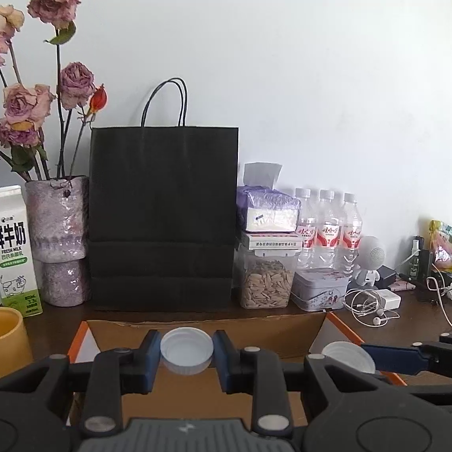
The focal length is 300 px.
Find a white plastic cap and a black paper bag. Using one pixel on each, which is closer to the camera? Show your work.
White plastic cap: pixel (186, 351), depth ≈ 12.5 cm
Black paper bag: pixel (163, 214), depth ≈ 49.0 cm
Depths: 12.5 < 49.0
Closer to the camera: white plastic cap
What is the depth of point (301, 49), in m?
0.49
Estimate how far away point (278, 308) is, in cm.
54.2
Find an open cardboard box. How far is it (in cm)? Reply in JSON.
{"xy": [262, 328], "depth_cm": 36.7}
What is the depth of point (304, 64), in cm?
50.7
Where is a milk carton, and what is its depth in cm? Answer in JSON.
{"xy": [12, 250], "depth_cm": 43.4}
